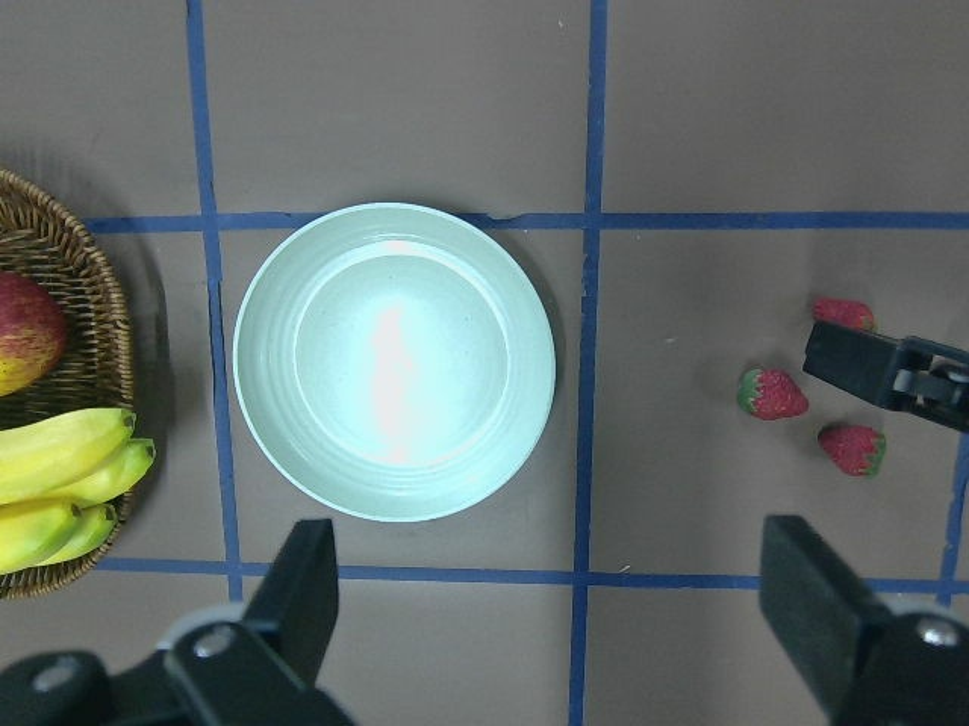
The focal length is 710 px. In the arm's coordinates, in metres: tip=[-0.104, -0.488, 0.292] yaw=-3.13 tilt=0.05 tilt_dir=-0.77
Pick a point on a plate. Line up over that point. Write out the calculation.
Plate: pixel (395, 351)
Spot straight below the gripper: (542, 348)
Error right in the image ≈ -0.091 m
Error up in the image ≈ -0.003 m
Image right, in the arm's axes = (cos(yaw), sin(yaw)) = (cos(-3.13), sin(-3.13)) = (-1.000, -0.012)
Image up, in the arm's axes = (-sin(yaw), cos(yaw)) = (0.012, -1.000)
Move = error right × image right + error up × image up = -0.091 × (-1.000, -0.012) + (-0.003) × (0.012, -1.000) = (0.091, 0.004) m
Goal = tip + move = (-0.104, -0.488) + (0.091, 0.004) = (-0.013, -0.484) m
Distance to move = √(0.091² + 0.004²) = 0.091 m
Lined up to begin with (within 0.02 m)? 0.091 ≥ 0.02, so no
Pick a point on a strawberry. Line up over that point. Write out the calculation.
Strawberry: pixel (768, 394)
Spot straight below the gripper: (542, 348)
Error right in the image ≈ 0.132 m
Error up in the image ≈ -0.027 m
Image right, in the arm's axes = (cos(yaw), sin(yaw)) = (cos(-3.13), sin(-3.13)) = (-1.000, -0.012)
Image up, in the arm's axes = (-sin(yaw), cos(yaw)) = (0.012, -1.000)
Move = error right × image right + error up × image up = 0.132 × (-1.000, -0.012) + (-0.027) × (0.012, -1.000) = (-0.132, 0.025) m
Goal = tip + move = (-0.104, -0.488) + (-0.132, 0.025) = (-0.236, -0.463) m
Distance to move = √((-0.132)² + 0.025²) = 0.134 m
Lined up to begin with (within 0.02 m)? 0.134 ≥ 0.02, so no
